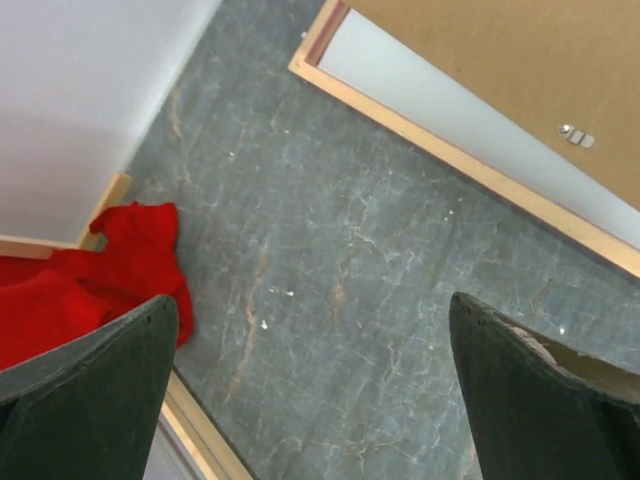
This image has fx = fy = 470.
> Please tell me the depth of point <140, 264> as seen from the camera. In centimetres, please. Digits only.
56.6
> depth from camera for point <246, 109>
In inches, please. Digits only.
21.9
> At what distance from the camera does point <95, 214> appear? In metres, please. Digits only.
0.648
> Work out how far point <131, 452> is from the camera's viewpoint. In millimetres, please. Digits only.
110
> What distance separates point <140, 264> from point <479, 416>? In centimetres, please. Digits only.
51.5
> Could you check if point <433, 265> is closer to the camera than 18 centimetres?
No
